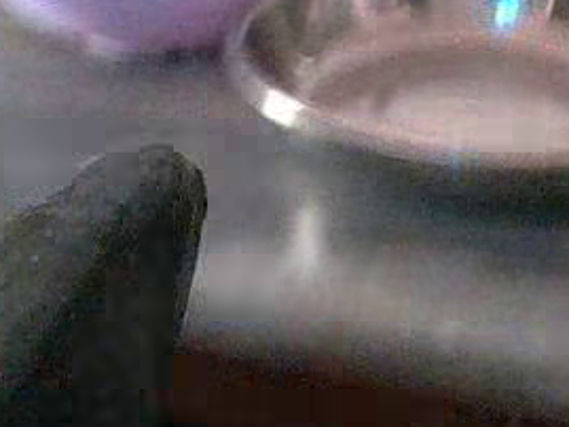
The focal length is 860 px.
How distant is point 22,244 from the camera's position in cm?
7.6

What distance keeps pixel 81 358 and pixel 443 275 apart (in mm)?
146

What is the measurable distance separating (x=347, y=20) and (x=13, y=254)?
23.6cm

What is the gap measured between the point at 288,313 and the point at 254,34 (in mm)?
105

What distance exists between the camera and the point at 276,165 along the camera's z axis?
0.825ft

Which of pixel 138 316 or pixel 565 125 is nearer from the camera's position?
pixel 138 316

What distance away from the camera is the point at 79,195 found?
0.084 m

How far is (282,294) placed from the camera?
0.679 ft

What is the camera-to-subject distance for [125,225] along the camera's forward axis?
0.081 meters

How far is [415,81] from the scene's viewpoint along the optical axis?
27.9cm

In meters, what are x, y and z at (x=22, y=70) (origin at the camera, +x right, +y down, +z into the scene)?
(-0.092, -0.052, 0.317)

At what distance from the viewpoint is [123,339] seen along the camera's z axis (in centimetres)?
7.9

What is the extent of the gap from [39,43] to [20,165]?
0.093 metres

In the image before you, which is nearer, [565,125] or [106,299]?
[106,299]

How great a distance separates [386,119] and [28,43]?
15.3cm

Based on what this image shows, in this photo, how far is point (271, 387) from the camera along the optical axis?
214mm

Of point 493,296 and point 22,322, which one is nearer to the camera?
point 22,322

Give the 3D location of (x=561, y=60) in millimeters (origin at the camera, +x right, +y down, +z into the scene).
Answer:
(94, -52, 279)

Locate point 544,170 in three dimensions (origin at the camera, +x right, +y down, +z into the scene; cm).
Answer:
(6.3, -1.0, 19.9)

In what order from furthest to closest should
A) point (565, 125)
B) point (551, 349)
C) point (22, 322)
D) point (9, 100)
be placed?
1. point (9, 100)
2. point (565, 125)
3. point (551, 349)
4. point (22, 322)

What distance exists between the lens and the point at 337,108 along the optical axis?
26.7cm

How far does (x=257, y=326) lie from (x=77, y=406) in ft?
0.446

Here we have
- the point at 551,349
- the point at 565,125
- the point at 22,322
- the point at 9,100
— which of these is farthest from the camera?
the point at 9,100
